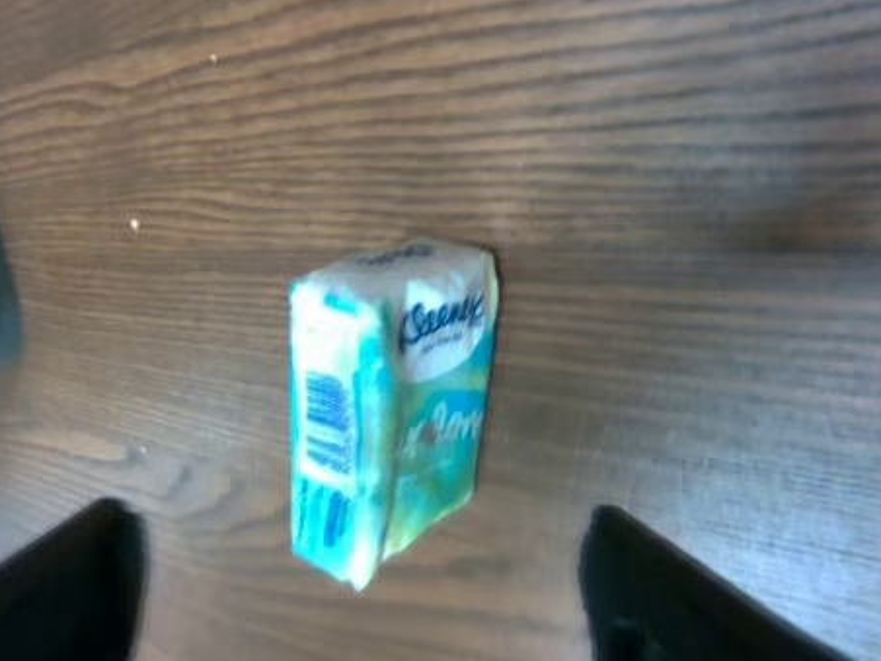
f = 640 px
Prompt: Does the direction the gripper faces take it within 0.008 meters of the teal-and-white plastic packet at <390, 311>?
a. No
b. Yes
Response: a

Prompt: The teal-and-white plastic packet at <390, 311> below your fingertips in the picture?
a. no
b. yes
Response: a

